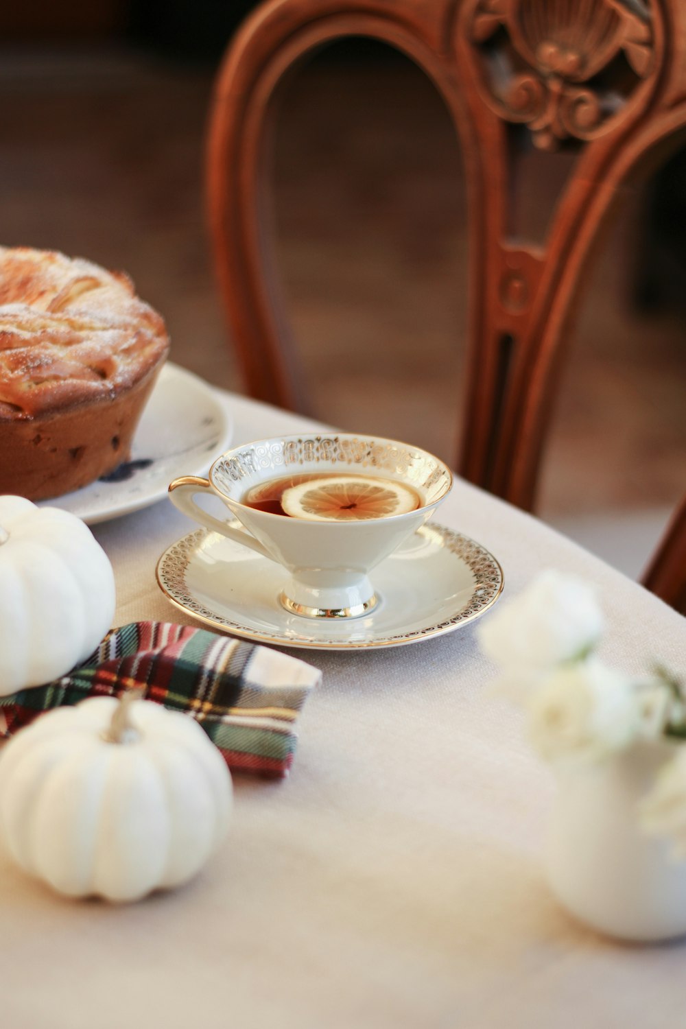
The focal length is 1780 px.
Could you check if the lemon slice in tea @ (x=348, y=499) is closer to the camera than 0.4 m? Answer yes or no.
No
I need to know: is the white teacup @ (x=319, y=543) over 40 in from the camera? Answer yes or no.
No
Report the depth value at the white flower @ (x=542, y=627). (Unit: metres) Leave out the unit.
0.546
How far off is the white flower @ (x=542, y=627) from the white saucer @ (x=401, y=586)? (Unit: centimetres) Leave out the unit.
23.9
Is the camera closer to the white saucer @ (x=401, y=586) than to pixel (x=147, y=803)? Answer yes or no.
No
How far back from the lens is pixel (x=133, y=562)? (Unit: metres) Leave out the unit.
0.818
